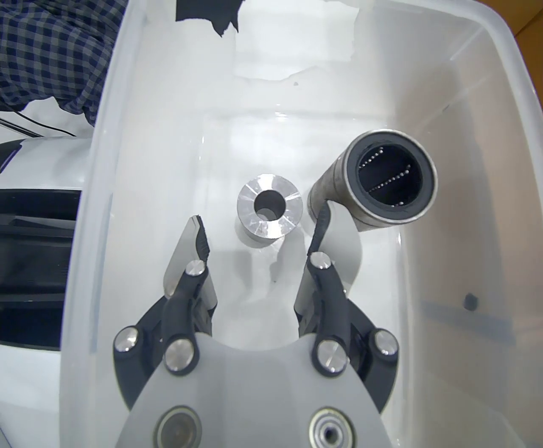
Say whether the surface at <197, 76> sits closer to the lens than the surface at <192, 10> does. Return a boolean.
false
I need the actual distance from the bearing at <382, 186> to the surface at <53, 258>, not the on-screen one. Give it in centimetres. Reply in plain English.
The distance is about 64.5 cm.
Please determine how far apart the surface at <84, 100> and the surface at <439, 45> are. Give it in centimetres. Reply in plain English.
About 48.5 cm.
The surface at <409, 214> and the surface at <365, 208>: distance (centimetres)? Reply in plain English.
My estimate is 2.4 cm.
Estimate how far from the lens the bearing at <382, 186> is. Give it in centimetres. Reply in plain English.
Roughly 12.4 cm.
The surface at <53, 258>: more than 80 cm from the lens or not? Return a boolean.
false
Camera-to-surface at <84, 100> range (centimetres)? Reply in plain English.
Roughly 33.4 cm from the viewpoint.
